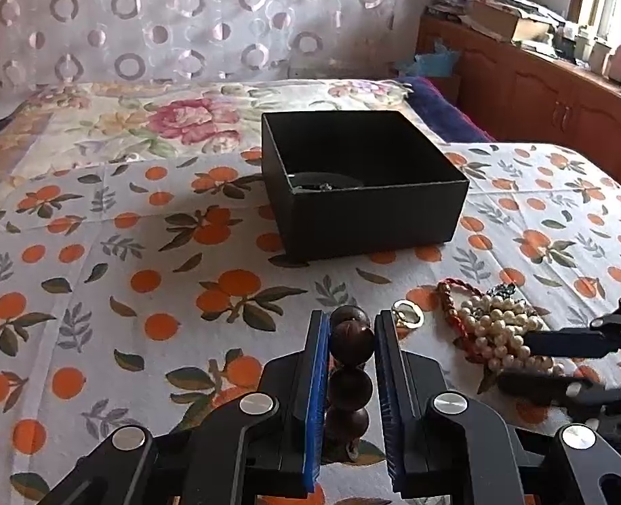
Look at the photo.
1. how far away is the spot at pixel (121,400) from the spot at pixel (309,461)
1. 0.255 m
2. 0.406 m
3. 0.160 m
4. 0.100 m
3
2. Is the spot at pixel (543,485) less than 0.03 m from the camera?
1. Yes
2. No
2
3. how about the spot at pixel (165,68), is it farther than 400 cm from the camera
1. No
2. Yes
1
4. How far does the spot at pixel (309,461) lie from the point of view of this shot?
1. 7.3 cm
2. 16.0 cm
1
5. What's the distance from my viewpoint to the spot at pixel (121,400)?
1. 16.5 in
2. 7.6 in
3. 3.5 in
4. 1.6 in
2
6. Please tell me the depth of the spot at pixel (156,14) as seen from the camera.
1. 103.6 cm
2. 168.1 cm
2
